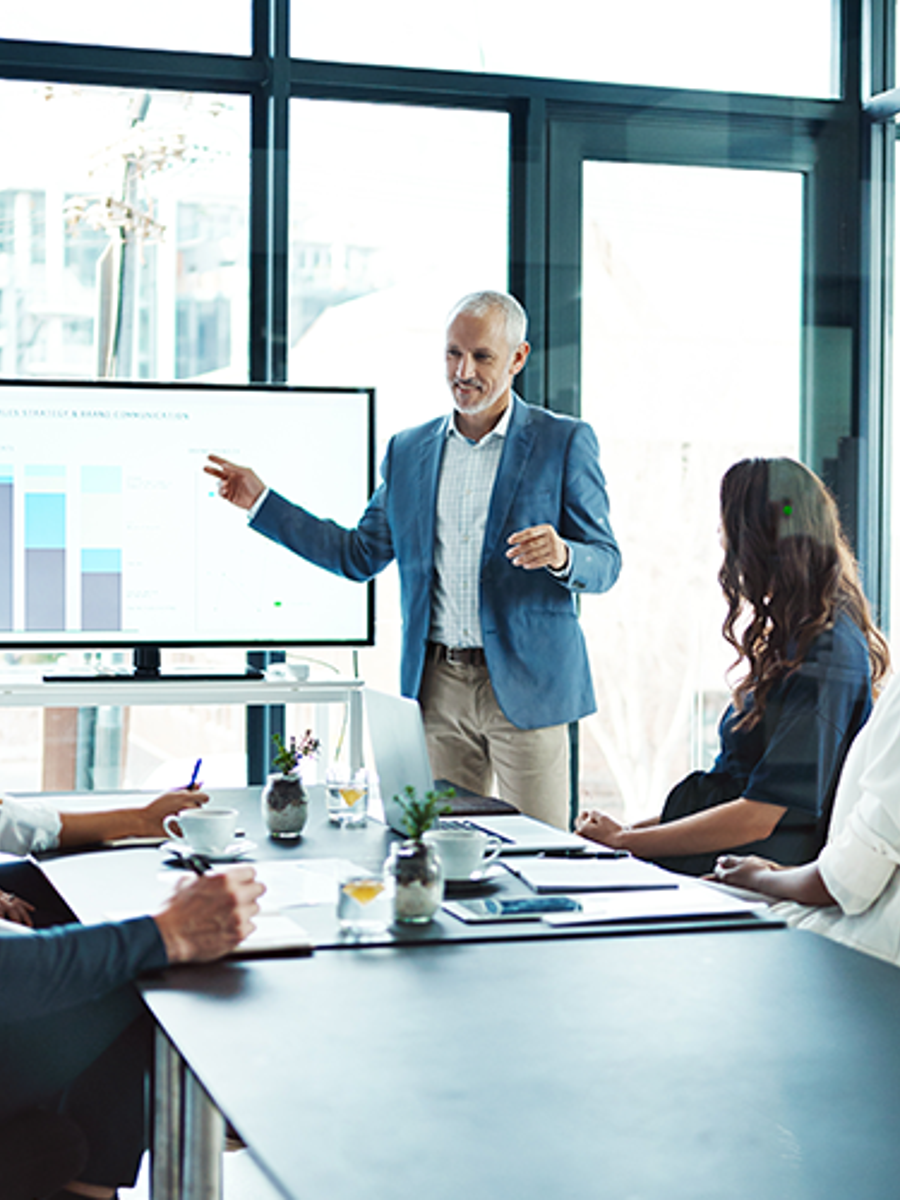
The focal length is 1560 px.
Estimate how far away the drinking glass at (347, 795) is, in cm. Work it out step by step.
Endpoints: (342, 767), (342, 827)
Actual size: about 10.7 cm
Size in the image = 827 - 767 = 60 px
Distance = focal length * actual size / size in the image = 1560 * 10.7 / 60 = 278.2 cm
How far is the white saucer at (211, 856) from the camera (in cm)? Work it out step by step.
Endpoints: (160, 850), (255, 848)
Actual size: about 14.6 cm
Size in the image = sqrt((255 - 160)^2 + (850 - 848)^2) = 95 px
Distance = focal length * actual size / size in the image = 1560 * 14.6 / 95 = 239.7 cm
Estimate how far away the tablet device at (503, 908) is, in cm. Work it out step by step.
Endpoints: (446, 912), (581, 906)
Actual size: about 17.5 cm
Size in the image = sqrt((581 - 446)^2 + (912 - 906)^2) = 135 px
Distance = focal length * actual size / size in the image = 1560 * 17.5 / 135 = 202.2 cm
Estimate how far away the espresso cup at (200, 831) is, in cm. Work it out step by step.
Endpoints: (163, 826), (236, 834)
Actual size: about 11.0 cm
Size in the image = sqrt((236 - 163)^2 + (834 - 826)^2) = 73 px
Distance = focal length * actual size / size in the image = 1560 * 11.0 / 73 = 235.1 cm
